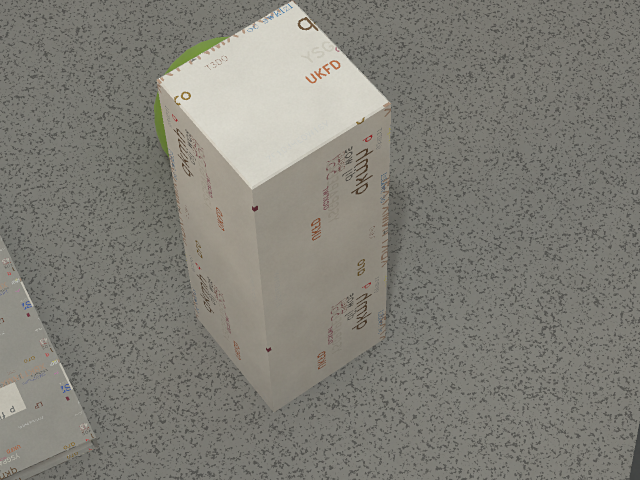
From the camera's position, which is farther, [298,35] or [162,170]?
[162,170]

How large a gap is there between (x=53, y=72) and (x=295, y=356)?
24.3cm

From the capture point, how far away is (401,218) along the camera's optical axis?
881mm

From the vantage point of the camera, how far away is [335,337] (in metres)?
0.81

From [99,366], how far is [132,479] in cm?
6.3

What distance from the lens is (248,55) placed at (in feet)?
2.27

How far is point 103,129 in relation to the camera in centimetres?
91.4

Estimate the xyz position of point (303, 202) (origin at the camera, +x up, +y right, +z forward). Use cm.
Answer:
(1.5, -0.7, 69.1)

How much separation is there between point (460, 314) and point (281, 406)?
10.2 cm

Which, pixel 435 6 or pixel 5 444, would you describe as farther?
pixel 435 6

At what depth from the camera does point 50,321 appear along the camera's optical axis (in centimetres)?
85.3

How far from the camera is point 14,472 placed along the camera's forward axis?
0.80 metres

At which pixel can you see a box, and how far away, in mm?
[282, 200], 679 mm

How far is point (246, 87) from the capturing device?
683 millimetres

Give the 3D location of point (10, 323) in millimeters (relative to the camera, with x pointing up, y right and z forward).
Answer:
(-41, -151, 840)

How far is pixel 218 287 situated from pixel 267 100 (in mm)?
132

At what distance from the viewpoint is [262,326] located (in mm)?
755

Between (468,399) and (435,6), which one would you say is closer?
(468,399)
